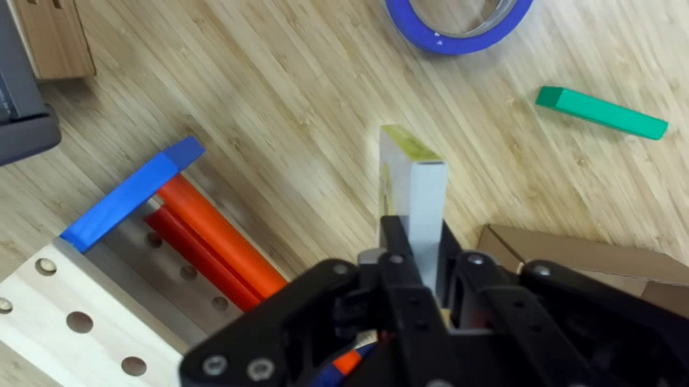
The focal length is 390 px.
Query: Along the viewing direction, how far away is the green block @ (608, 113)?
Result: The green block @ (608, 113) lies at roughly 28.9cm from the camera.
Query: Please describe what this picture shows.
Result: A black gripper holds a small, mostly white box above a wooden surface on which various objects lie, including a roll of tape, colourful pieces and a pale piece with round holes.
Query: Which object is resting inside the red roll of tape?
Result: The roll of tape is blue, and no object is visible inside it.
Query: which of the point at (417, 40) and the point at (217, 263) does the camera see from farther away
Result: Of the pair the point at (417, 40) and the point at (217, 263), the one farther out is the point at (217, 263).
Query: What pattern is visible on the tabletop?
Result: Streaky wood grain
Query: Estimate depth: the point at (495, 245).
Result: The point at (495, 245) appears at a camera distance of 32.0cm.
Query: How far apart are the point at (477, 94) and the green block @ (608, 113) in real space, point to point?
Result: Straight-line distance, the point at (477, 94) to the green block @ (608, 113): 9.3cm.
